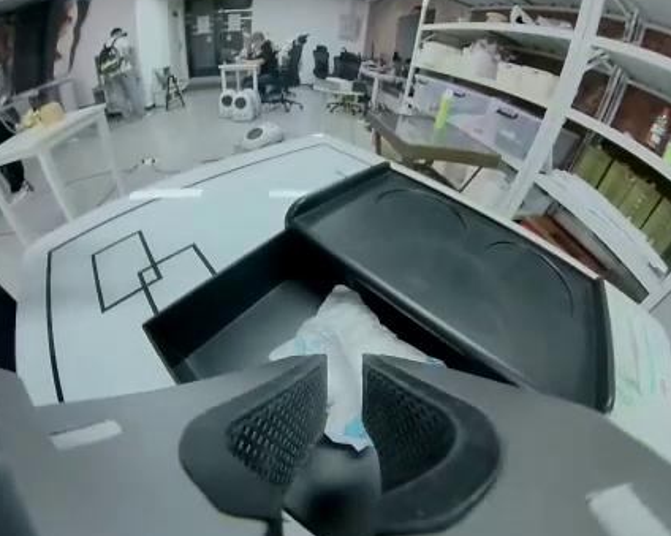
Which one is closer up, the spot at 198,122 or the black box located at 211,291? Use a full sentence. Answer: In this photo, of the spot at 198,122 and the black box located at 211,291, the one closer to the camera is the black box located at 211,291.
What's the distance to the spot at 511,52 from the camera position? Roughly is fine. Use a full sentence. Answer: Measured from the camera, the spot at 511,52 is 1.3 m away.
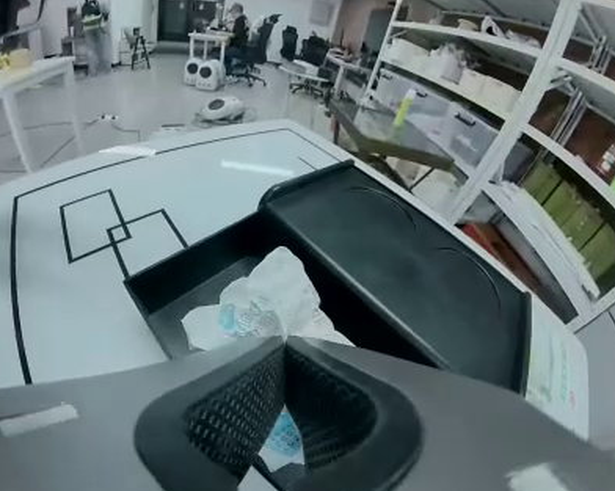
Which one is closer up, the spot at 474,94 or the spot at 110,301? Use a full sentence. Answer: In this photo, of the spot at 474,94 and the spot at 110,301, the one closer to the camera is the spot at 110,301.
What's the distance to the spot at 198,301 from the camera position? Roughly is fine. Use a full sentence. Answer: Measured from the camera, the spot at 198,301 is 0.2 m away.
